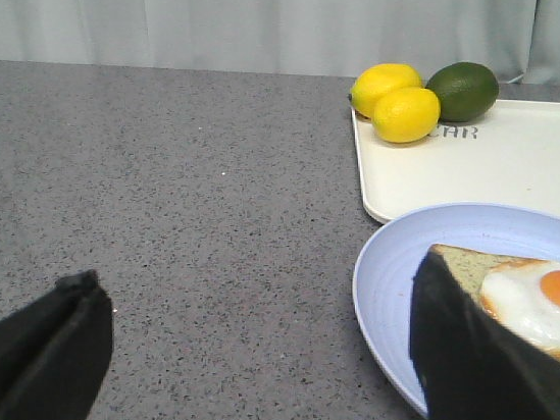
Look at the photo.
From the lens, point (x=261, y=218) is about 43.7 centimetres away.
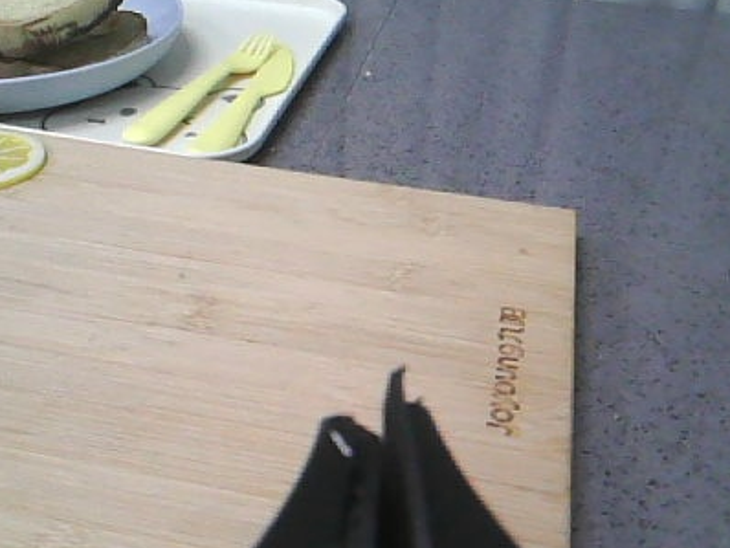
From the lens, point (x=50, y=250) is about 38.0 centimetres away.
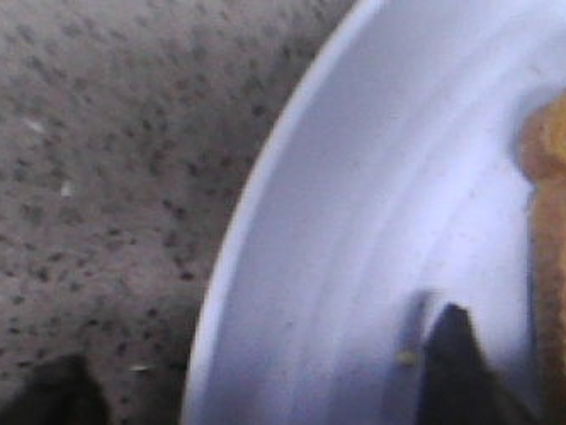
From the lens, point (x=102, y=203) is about 13.9 centimetres away.
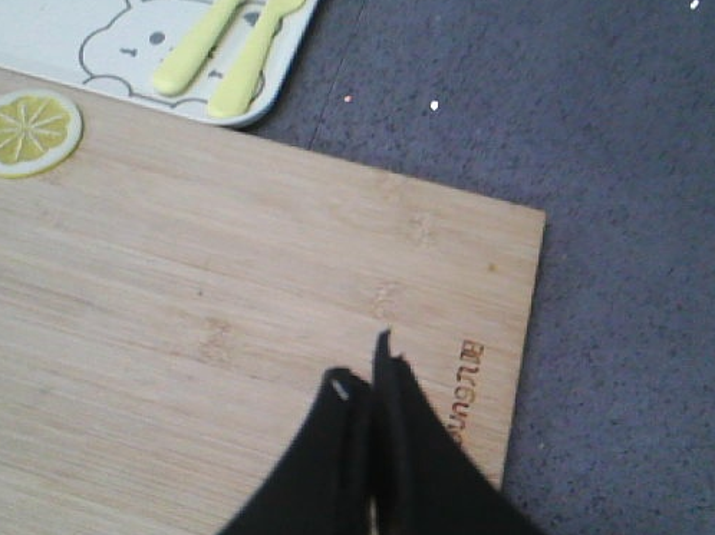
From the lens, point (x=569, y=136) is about 42.6 centimetres away.
